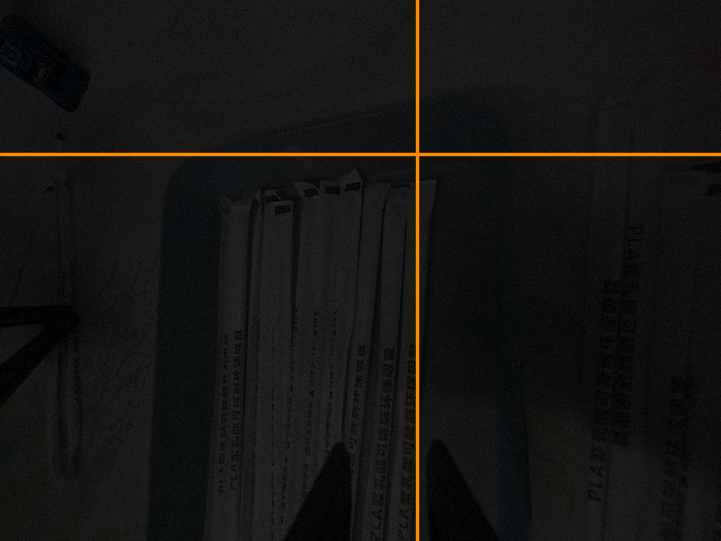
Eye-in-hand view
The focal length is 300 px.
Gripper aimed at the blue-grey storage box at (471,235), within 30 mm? No.
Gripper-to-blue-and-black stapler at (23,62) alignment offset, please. Translate 291 mm left and 124 mm up.
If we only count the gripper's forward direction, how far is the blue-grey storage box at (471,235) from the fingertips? 86 mm ahead.
